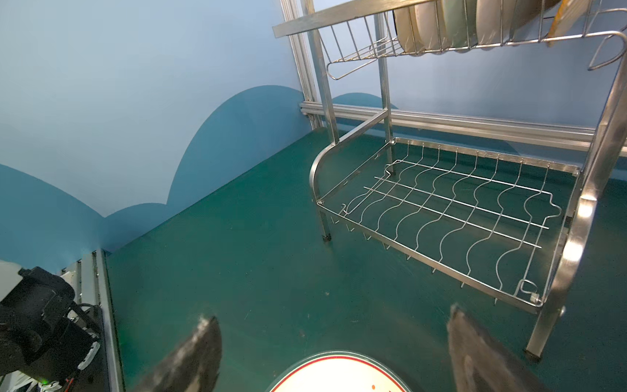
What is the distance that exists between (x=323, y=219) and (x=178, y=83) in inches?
20.19

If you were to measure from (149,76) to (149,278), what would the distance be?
0.430 metres

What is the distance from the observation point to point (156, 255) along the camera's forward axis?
57.6 cm

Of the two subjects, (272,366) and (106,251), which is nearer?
(272,366)

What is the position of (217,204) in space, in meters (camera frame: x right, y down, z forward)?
(-0.258, 0.021, 0.686)

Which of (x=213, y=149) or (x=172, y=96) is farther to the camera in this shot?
(x=213, y=149)

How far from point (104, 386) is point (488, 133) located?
0.738m

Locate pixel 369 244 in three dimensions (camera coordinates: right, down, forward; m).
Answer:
(0.101, 0.080, 0.436)

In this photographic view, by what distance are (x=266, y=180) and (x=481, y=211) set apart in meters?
0.538

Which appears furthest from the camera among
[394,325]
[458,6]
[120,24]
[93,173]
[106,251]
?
[106,251]

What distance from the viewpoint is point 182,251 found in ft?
1.843

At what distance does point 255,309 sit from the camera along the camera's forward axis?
0.395m

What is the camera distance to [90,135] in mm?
568

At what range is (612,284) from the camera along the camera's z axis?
0.940 feet

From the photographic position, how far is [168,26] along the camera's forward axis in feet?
1.951

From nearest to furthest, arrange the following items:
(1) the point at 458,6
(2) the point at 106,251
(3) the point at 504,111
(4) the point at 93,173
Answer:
(1) the point at 458,6, (3) the point at 504,111, (4) the point at 93,173, (2) the point at 106,251

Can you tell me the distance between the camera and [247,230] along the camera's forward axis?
56.1cm

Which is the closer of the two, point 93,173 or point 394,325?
point 394,325

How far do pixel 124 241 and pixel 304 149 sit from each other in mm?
551

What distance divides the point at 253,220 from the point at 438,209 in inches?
15.70

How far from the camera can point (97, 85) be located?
552 mm

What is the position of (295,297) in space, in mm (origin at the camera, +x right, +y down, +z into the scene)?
(-26, 149, 393)

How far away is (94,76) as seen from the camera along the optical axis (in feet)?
1.788
